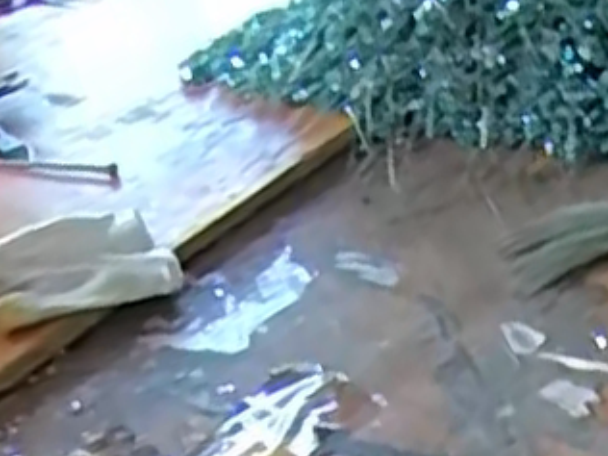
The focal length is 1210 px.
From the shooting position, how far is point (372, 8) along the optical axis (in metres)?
0.887

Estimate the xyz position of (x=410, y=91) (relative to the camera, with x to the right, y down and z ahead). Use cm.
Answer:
(7.7, -9.9, 87.9)

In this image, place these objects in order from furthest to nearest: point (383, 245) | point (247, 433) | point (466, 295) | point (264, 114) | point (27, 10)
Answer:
1. point (27, 10)
2. point (264, 114)
3. point (383, 245)
4. point (466, 295)
5. point (247, 433)

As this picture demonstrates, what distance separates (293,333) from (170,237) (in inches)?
5.01

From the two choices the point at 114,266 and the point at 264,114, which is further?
the point at 264,114

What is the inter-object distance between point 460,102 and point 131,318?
0.969 ft

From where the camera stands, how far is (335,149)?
879mm

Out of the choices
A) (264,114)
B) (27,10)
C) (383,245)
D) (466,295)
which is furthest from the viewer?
(27,10)

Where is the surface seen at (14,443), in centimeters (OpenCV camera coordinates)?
(-15.3, 11.4, 64.0)

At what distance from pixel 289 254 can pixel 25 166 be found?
23.8cm

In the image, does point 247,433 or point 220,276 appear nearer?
point 247,433

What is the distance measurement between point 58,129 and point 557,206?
0.381 metres

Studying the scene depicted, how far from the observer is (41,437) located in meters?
0.643

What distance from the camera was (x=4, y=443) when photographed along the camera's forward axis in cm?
64.1

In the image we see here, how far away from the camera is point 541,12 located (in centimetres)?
85.4

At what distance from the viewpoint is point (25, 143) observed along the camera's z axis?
911mm

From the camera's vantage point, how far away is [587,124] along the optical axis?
0.847 m

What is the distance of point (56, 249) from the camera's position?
0.734m

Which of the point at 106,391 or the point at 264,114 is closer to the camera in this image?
the point at 106,391

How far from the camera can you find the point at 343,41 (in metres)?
0.897

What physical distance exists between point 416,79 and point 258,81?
5.53 inches

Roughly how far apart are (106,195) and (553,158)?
1.018 feet

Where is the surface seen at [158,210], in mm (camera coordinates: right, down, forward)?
(-97, -12, 808)
